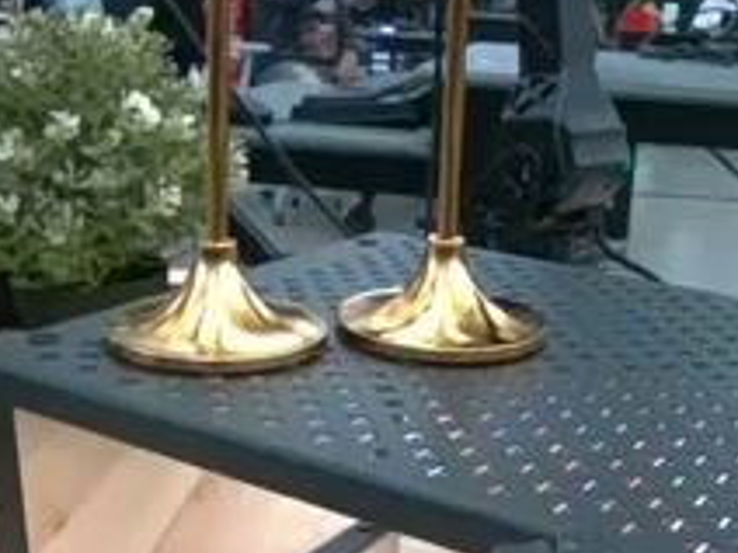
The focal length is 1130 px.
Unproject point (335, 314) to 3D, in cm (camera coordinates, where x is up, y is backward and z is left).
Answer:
(-1.3, -37.7, 1.0)

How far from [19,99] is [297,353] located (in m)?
0.318

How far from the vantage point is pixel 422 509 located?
0.248 metres

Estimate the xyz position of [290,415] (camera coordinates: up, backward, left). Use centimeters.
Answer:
(-3.6, -29.1, 2.0)

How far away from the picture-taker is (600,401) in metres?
0.309

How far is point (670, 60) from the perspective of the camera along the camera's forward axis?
153.3cm

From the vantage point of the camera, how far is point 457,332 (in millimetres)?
344

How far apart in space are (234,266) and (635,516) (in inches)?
5.92

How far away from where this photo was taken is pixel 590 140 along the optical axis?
709 mm

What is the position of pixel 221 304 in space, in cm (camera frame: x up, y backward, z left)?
(-0.9, -33.4, 4.2)

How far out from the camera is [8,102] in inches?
23.03

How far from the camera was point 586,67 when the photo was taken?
717 mm

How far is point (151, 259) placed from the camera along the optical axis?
624mm

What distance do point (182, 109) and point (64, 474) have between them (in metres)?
0.201

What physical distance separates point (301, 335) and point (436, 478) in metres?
0.092

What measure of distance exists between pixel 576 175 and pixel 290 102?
0.807 metres

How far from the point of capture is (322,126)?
135.8cm
